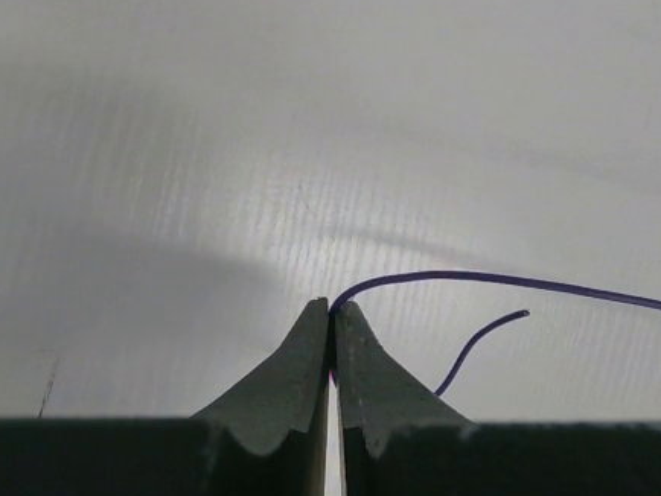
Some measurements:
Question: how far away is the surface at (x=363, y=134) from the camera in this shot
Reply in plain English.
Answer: The camera is separated from the surface at (x=363, y=134) by 8.1 inches.

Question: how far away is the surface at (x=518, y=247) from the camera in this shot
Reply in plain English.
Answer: The camera is separated from the surface at (x=518, y=247) by 8.8 inches.

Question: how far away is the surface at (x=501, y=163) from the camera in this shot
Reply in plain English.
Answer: The camera is separated from the surface at (x=501, y=163) by 8.7 inches.

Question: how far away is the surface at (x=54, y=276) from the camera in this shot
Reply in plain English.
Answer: The camera is separated from the surface at (x=54, y=276) by 7.3 inches.

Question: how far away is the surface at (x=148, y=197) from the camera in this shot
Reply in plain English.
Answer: The camera is separated from the surface at (x=148, y=197) by 7.5 inches.

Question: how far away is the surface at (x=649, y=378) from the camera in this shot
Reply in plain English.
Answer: The camera is separated from the surface at (x=649, y=378) by 9.6 inches.

